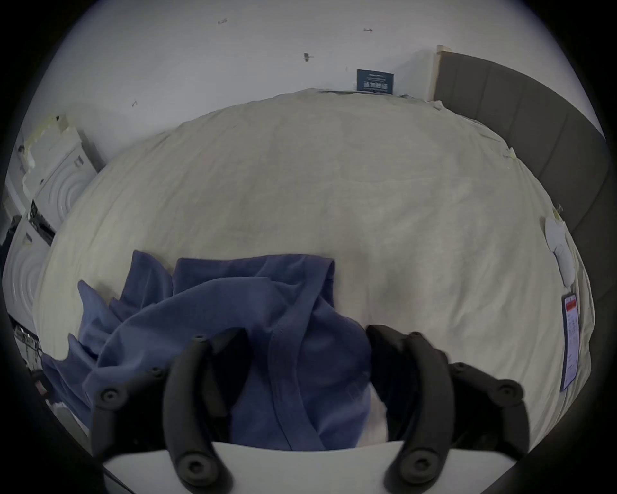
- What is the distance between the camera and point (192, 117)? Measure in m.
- approx. 0.666 metres
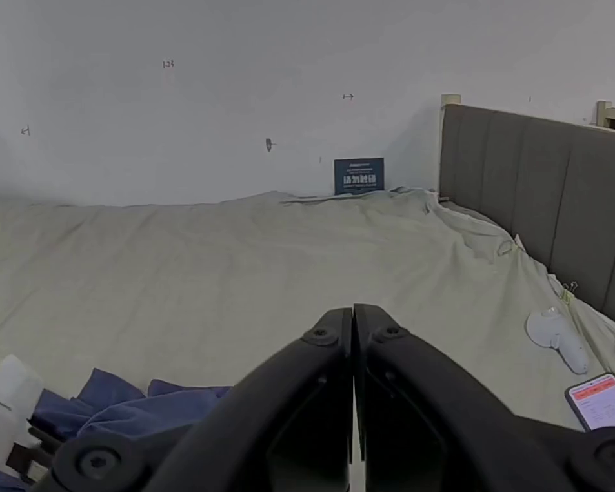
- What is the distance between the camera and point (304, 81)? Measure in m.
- approx. 1.117 metres
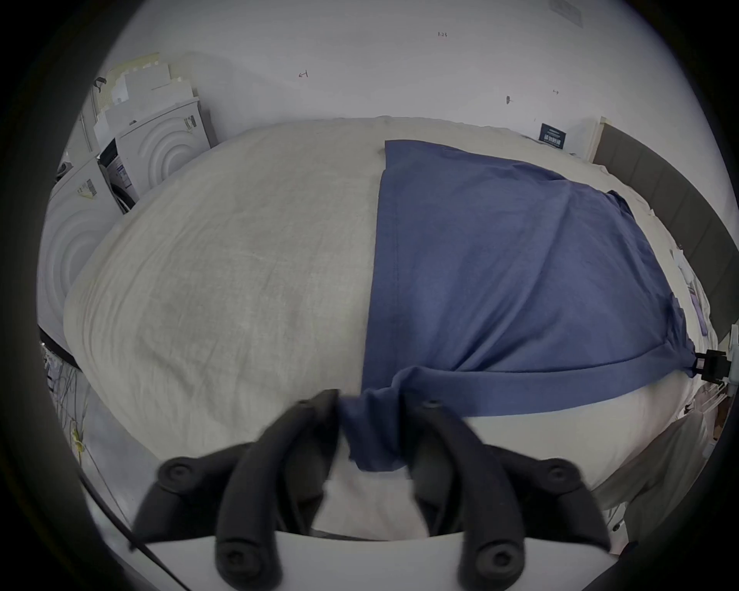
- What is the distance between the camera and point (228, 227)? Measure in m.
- approx. 0.231 metres
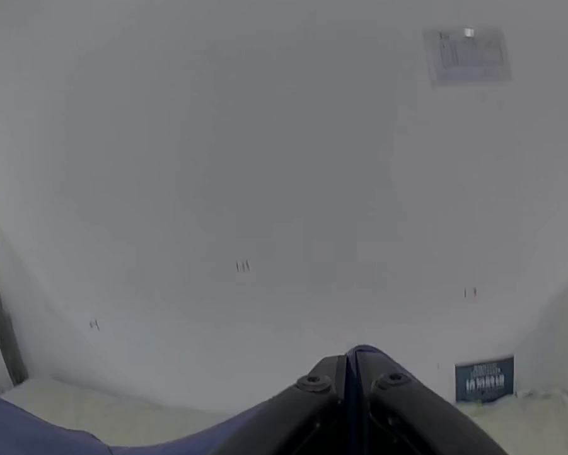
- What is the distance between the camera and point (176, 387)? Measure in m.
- approx. 1.139 metres
